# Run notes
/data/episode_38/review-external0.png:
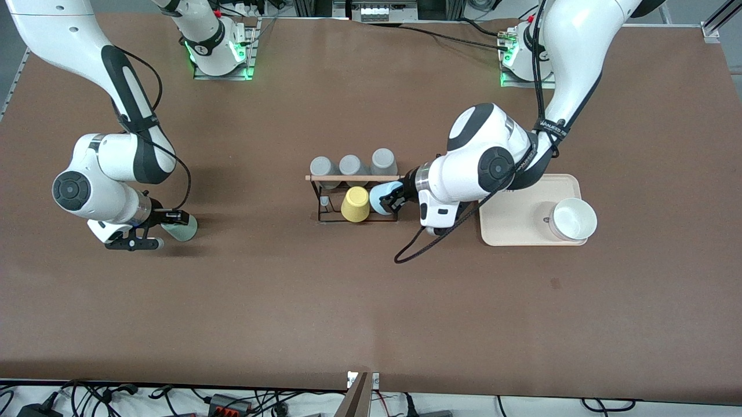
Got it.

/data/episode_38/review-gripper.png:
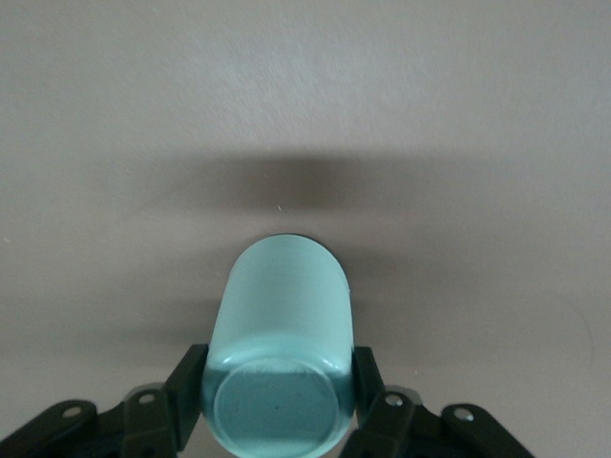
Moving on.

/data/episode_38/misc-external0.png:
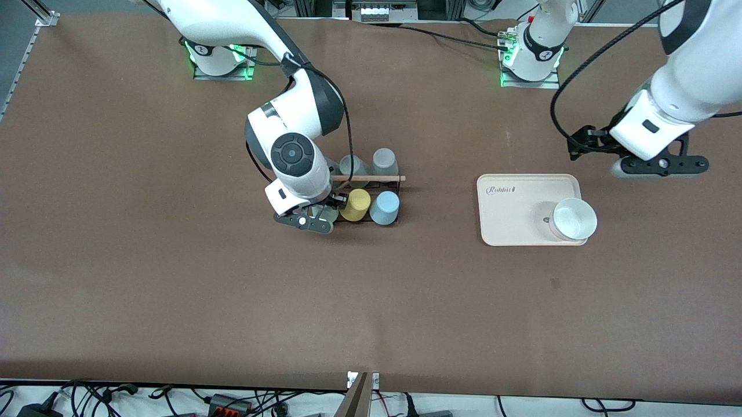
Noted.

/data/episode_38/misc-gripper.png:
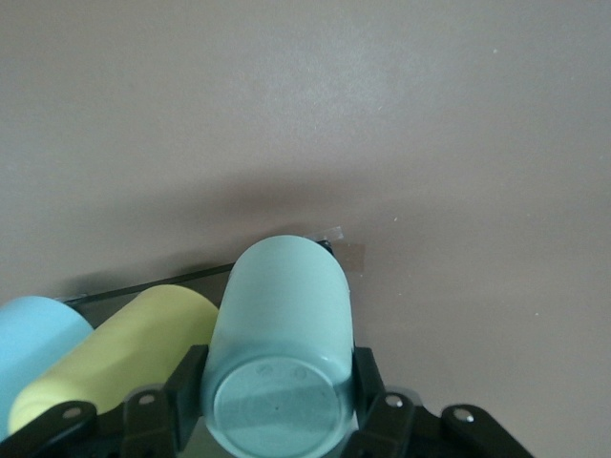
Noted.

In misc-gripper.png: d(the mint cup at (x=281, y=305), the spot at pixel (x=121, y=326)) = 9 cm.
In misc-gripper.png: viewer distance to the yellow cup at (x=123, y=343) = 16 cm.
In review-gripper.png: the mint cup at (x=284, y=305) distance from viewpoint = 14 cm.
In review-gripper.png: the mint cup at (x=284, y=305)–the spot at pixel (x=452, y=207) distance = 11 cm.
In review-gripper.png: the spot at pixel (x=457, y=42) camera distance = 18 cm.
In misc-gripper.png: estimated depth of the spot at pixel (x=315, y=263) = 18 cm.
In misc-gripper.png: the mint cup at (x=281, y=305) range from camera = 15 cm.
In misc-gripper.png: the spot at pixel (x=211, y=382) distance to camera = 13 cm.
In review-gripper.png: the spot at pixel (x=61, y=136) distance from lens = 19 cm.
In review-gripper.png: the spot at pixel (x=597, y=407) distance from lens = 23 cm.
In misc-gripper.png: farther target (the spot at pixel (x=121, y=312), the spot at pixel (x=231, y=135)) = The spot at pixel (x=231, y=135).
